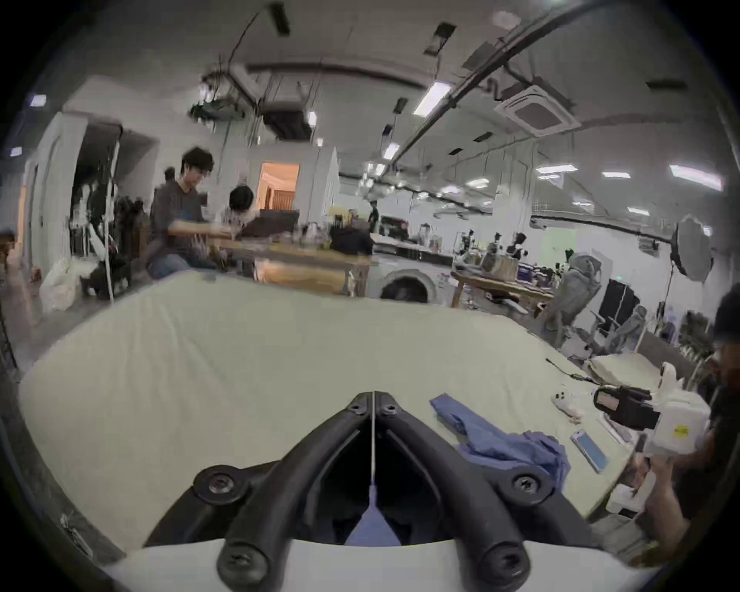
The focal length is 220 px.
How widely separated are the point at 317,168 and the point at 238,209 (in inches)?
185.42

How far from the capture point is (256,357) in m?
0.47

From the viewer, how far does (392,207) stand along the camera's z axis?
7.93m

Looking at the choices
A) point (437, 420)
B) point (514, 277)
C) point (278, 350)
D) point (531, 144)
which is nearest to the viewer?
point (437, 420)

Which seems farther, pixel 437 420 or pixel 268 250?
pixel 268 250

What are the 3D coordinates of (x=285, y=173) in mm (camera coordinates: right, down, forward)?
(-2328, -3387, 5130)

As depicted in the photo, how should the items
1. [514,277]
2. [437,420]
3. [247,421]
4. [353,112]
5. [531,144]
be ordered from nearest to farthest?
[247,421] → [437,420] → [514,277] → [531,144] → [353,112]

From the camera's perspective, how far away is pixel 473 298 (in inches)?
153.94

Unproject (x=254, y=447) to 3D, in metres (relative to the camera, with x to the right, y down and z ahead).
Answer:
(-0.182, 0.237, 0.261)

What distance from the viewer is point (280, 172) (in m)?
5.09

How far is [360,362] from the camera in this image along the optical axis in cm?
56.6

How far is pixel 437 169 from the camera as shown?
305.33 inches

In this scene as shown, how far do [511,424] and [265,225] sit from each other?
1512 millimetres

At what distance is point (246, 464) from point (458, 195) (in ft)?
30.54

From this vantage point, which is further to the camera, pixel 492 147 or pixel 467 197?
pixel 467 197

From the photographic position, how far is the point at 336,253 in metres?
1.27

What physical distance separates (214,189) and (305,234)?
5.24m

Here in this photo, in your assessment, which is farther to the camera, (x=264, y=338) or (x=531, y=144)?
(x=531, y=144)

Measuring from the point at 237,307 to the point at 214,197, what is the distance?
5.67 meters

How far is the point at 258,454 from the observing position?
25.2 centimetres

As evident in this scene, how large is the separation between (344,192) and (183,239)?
7181mm

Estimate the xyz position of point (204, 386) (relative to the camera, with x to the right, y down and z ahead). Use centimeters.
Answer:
(-33.2, 17.9, 33.3)

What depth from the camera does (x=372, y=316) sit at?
909 mm
